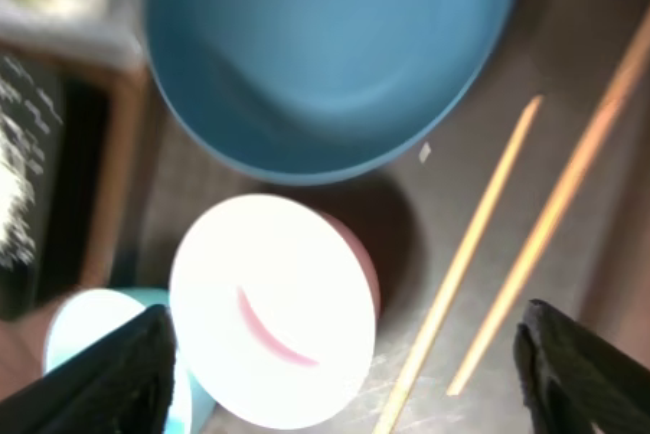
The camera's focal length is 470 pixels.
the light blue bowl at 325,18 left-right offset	left 1.0 cm
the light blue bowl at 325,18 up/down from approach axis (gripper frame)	up 3.9 cm
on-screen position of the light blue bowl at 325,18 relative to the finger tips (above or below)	above
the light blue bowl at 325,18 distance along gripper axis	21.7 cm
